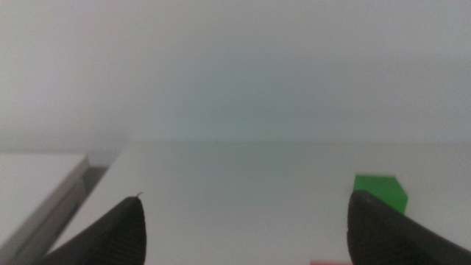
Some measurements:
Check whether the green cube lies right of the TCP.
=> yes
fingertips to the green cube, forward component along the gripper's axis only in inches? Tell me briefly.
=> 11.4 inches more.
